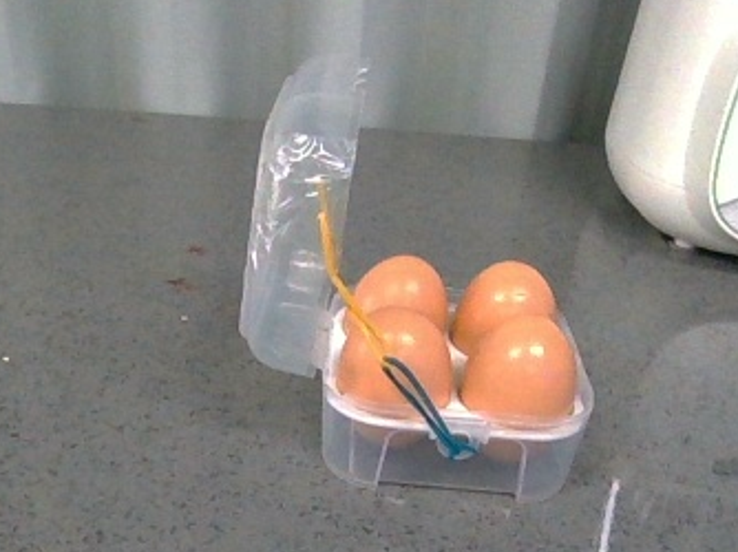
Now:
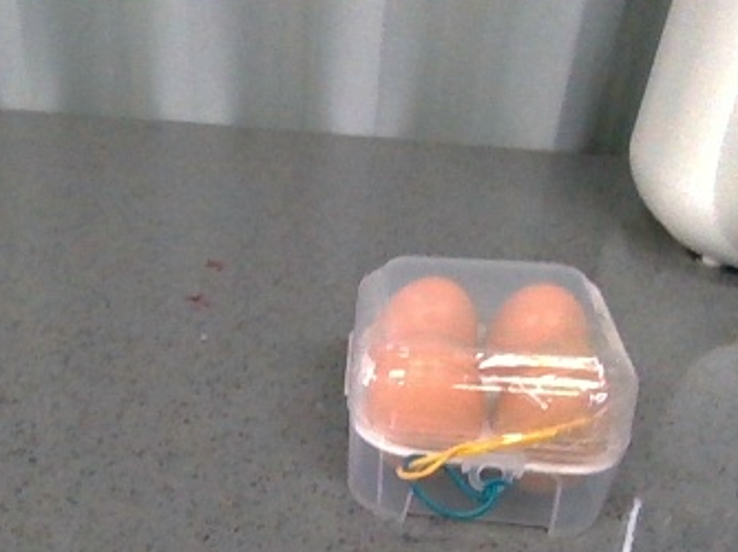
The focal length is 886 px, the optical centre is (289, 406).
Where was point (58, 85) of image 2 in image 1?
[44, 78]
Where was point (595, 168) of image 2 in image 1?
[573, 156]
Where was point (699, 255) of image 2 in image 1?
[672, 237]
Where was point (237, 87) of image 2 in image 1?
[221, 78]
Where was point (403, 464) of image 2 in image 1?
[372, 432]
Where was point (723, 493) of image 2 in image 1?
[687, 461]
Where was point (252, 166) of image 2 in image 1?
[236, 156]
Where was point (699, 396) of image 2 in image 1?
[667, 371]
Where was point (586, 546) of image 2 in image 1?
[552, 511]
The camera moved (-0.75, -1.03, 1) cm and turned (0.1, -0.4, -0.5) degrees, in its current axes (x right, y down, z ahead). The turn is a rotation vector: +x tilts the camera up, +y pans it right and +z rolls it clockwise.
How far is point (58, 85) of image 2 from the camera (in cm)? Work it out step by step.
In image 1: (44, 78)
Lens distortion: small
With the camera's turn undone = (44, 78) rotated by (-0.1, 0.4, 0.5) degrees = (54, 78)
Parallax in y = 78 − 85 = -7 px, too small to triangulate
Depth ≈ 75.6 cm
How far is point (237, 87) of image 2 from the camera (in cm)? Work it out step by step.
In image 1: (221, 78)
Lens distortion: small
With the camera's turn undone = (221, 78) rotated by (-0.1, 0.4, 0.5) degrees = (230, 79)
Parallax in y = 79 − 87 = -8 px, too small to triangulate
Depth ≈ 74.3 cm
